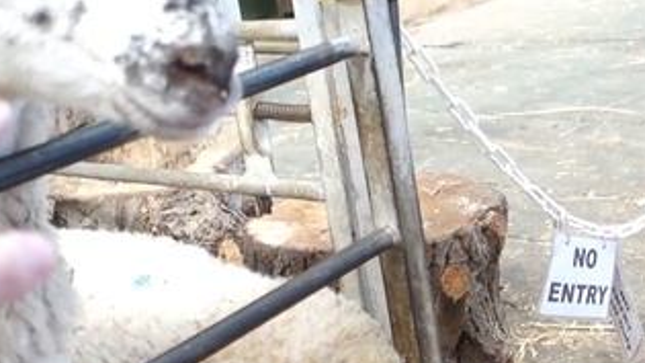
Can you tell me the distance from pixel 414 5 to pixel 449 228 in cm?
508

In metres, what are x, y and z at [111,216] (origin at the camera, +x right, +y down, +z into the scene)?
(-0.56, 0.09, 3.18)

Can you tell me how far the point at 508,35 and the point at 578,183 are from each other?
2.97 meters

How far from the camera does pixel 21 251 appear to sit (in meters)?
0.70

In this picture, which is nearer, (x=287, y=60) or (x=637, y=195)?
(x=287, y=60)

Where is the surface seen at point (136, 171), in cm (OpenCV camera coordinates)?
(-41, -2, 263)

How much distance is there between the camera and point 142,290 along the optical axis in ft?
7.80

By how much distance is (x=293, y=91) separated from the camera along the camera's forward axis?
4.76 m

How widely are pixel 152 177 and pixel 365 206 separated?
688mm

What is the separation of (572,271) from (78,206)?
1389 millimetres

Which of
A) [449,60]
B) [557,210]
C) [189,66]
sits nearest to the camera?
[189,66]

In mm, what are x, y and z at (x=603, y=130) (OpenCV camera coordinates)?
(1015, -185, 4288)

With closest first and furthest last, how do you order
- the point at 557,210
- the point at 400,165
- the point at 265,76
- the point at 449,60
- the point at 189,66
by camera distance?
the point at 189,66 → the point at 265,76 → the point at 400,165 → the point at 557,210 → the point at 449,60

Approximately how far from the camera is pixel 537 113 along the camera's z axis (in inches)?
184

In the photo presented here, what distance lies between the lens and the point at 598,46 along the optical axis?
5.87 m

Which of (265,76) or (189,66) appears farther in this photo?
(265,76)

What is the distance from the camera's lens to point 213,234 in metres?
2.96

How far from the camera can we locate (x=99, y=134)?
1374 millimetres

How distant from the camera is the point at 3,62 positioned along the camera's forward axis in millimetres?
1280

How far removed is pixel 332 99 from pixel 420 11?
5.36m

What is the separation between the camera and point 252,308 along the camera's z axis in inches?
66.4

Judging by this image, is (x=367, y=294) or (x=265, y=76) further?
(x=367, y=294)

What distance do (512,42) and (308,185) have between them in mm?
4327
